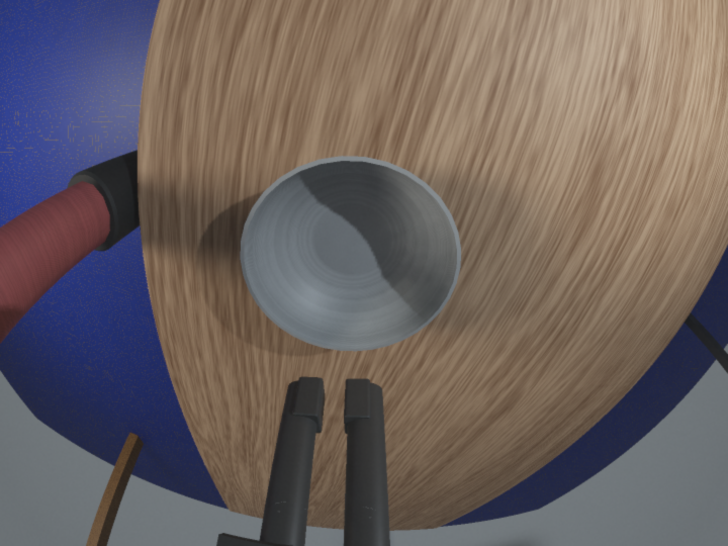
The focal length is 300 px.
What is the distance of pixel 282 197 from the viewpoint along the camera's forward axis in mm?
207

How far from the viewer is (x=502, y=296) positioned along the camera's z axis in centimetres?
29.0

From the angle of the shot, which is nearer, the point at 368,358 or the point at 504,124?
the point at 504,124

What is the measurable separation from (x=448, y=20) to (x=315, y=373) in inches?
14.91

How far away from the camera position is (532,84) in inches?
7.20

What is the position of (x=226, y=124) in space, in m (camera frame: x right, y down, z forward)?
(-0.108, -0.117, 0.201)

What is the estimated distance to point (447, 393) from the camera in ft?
1.22

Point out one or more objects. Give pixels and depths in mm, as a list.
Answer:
- bowl (350, 253): 258 mm

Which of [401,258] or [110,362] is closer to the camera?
[401,258]

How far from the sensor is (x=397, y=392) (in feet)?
1.21

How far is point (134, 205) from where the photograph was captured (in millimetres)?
243

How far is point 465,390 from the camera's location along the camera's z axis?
1.219ft

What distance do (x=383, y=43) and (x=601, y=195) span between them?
246mm

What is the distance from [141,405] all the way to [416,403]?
6.879 feet

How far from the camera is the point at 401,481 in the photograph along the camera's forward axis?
0.56 metres

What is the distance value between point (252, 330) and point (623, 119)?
446mm

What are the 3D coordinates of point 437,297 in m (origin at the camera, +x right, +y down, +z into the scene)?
(0.058, 0.020, 0.234)

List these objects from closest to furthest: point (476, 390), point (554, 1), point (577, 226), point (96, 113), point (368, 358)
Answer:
point (554, 1) < point (577, 226) < point (368, 358) < point (476, 390) < point (96, 113)
